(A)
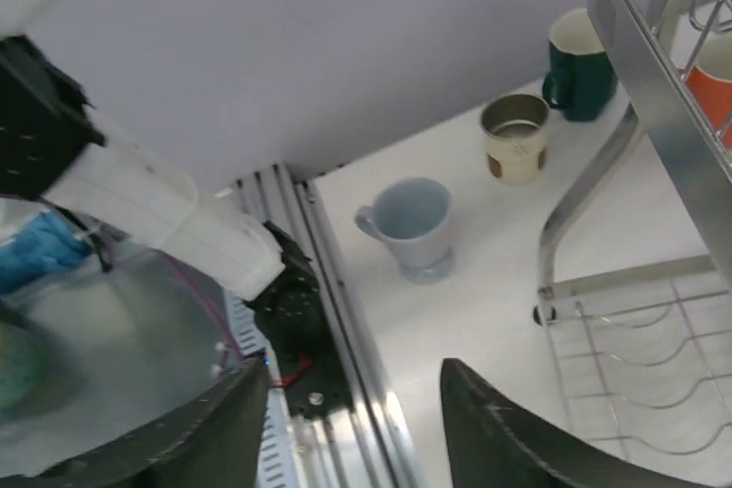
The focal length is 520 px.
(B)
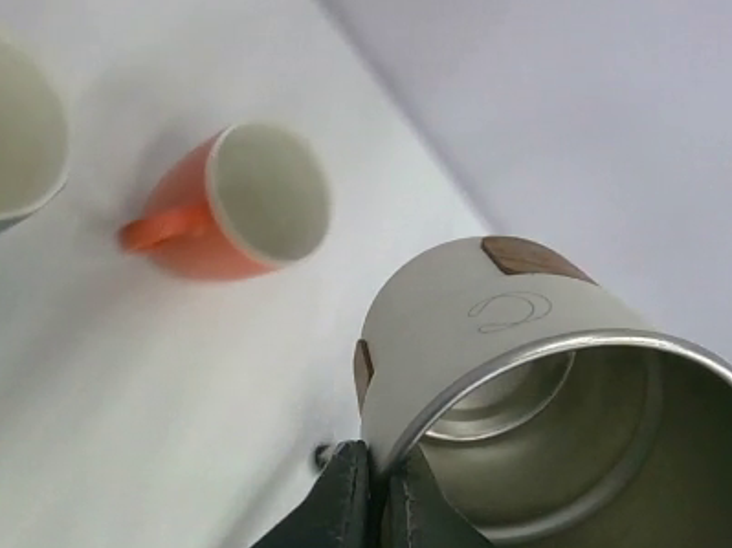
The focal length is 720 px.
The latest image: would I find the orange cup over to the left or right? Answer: left
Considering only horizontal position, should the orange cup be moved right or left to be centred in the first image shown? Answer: left
